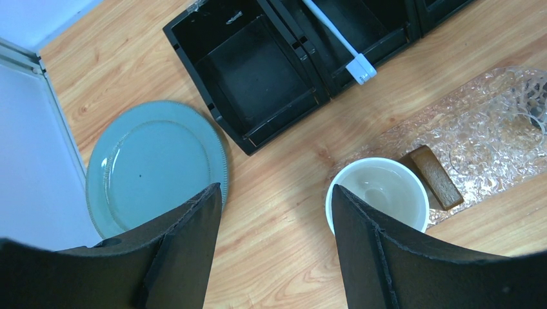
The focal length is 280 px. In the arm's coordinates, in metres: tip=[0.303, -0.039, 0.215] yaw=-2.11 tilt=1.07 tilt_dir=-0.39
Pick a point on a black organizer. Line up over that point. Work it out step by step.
Black organizer: at (262, 56)
Spot straight below the gripper: (320, 196)
Error right in the picture ≈ -0.075 m
Error up in the picture ≈ 0.191 m
Picture right, in the arm's axes = (cos(yaw), sin(yaw)) = (cos(-2.11), sin(-2.11)) = (-0.513, -0.858)
Picture up, in the arm's axes = (-sin(yaw), cos(yaw)) = (0.858, -0.513)
Move = error right × picture right + error up × picture up = -0.075 × (-0.513, -0.858) + 0.191 × (0.858, -0.513) = (0.202, -0.034) m
New position = tip + move = (0.303, -0.039) + (0.202, -0.034) = (0.505, -0.073) m
Length of the move = √(0.202² + (-0.034)²) = 0.205 m
Already lined up (within 0.02 m)? 0.205 ≥ 0.02, so no
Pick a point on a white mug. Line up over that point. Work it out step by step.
White mug: at (378, 179)
Spot straight below the gripper: (320, 196)
Error right in the picture ≈ 0.063 m
Error up in the picture ≈ 0.015 m
Picture right, in the arm's axes = (cos(yaw), sin(yaw)) = (cos(-2.11), sin(-2.11)) = (-0.513, -0.858)
Picture up, in the arm's axes = (-sin(yaw), cos(yaw)) = (0.858, -0.513)
Move = error right × picture right + error up × picture up = 0.063 × (-0.513, -0.858) + 0.015 × (0.858, -0.513) = (-0.019, -0.062) m
New position = tip + move = (0.303, -0.039) + (-0.019, -0.062) = (0.284, -0.101) m
Length of the move = √((-0.019)² + (-0.062)²) = 0.065 m
Already lined up (within 0.02 m)? 0.065 ≥ 0.02, so no
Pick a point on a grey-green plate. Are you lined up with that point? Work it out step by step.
Grey-green plate: at (158, 156)
Spot straight below the gripper: (320, 196)
Error right in the picture ≈ -0.227 m
Error up in the picture ≈ 0.056 m
Picture right, in the arm's axes = (cos(yaw), sin(yaw)) = (cos(-2.11), sin(-2.11)) = (-0.513, -0.858)
Picture up, in the arm's axes = (-sin(yaw), cos(yaw)) = (0.858, -0.513)
Move = error right × picture right + error up × picture up = -0.227 × (-0.513, -0.858) + 0.056 × (0.858, -0.513) = (0.164, 0.166) m
New position = tip + move = (0.303, -0.039) + (0.164, 0.166) = (0.467, 0.127) m
Length of the move = √(0.164² + 0.166²) = 0.233 m
Lined up (within 0.02 m)? 0.233 ≥ 0.02, so no
